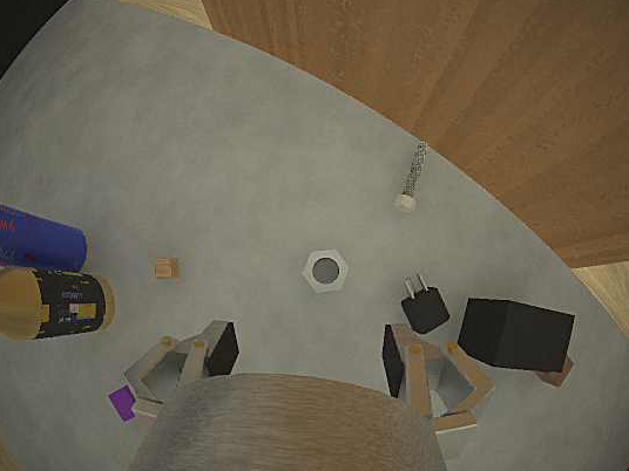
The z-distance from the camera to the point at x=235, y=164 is 25.6 cm.
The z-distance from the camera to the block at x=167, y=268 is 22.4 cm.
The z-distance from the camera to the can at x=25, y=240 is 15.8 cm.
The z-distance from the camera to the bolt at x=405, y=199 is 23.0 cm.
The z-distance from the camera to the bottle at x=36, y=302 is 13.8 cm.
